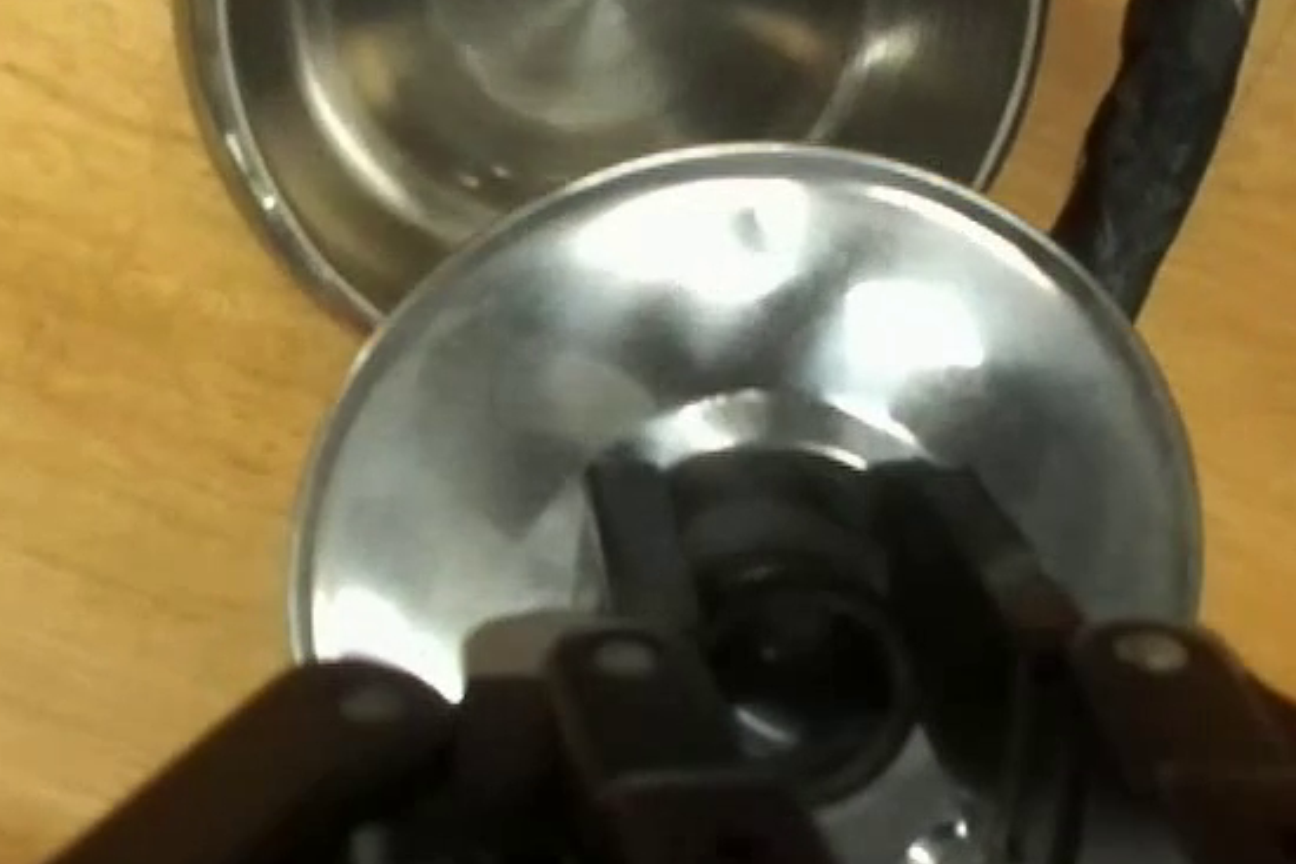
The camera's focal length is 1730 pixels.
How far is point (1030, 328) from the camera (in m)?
0.178
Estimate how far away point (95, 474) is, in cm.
29.6
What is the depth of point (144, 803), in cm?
10.7
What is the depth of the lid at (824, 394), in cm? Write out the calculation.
Real span ≈ 8.8 cm
Opposite edges: (316, 446), (1153, 362)
Span in pixels = √((1153 − 316)² + (446 − 362)²) = 841 px
Distance = focal length × real span / span in pixels = 1730 × 8.8 / 841 = 18.1 cm
